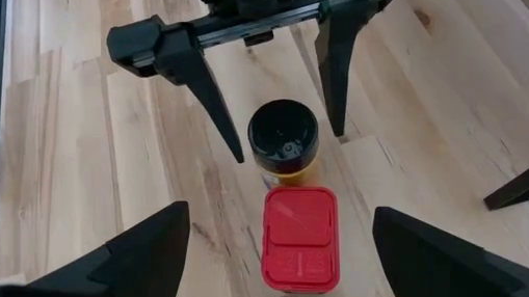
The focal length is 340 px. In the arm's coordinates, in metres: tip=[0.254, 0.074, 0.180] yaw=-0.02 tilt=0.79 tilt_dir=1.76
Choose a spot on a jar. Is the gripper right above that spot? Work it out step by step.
Jar: pixel (281, 137)
Spot straight below the gripper: (305, 261)
Gap right in the image: about -0.009 m
Gap up in the image: about 0.072 m
Image right, in the arm's axes = (cos(yaw), sin(yaw)) = (cos(-0.02), sin(-0.02)) = (1.000, -0.020)
Image up, in the arm's axes = (-sin(yaw), cos(yaw)) = (0.020, 1.000)
Move = gap right * image right + gap up * image up = -0.009 * (1.000, -0.020) + 0.072 * (0.020, 1.000) = (-0.008, 0.072) m
Target = tip + move = (0.254, 0.074) + (-0.008, 0.072) = (0.246, 0.146) m
Length of the move = sqrt((-0.008)^2 + 0.072^2) = 0.072 m
Lined up (within 0.02 m)? 0.072 >= 0.02, so no
